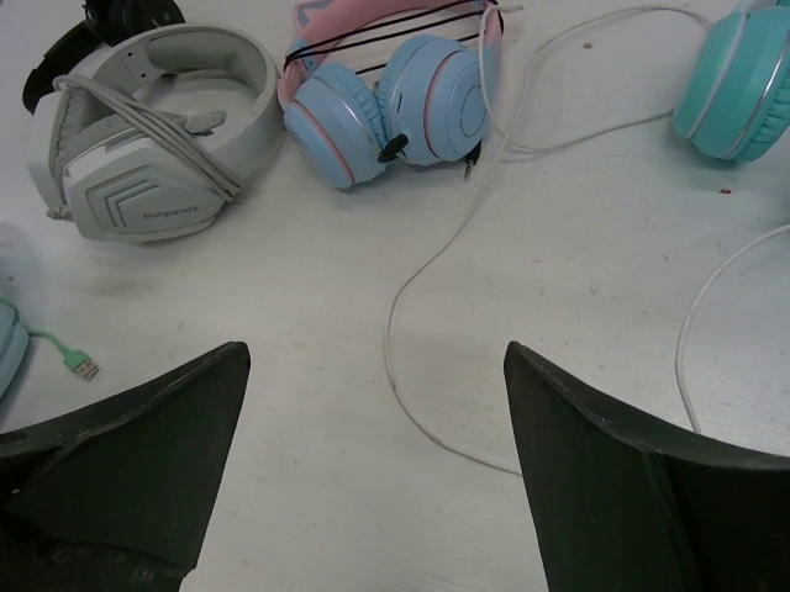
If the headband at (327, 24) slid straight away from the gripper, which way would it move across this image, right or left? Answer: Left.
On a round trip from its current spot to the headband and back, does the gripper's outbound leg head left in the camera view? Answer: Yes.
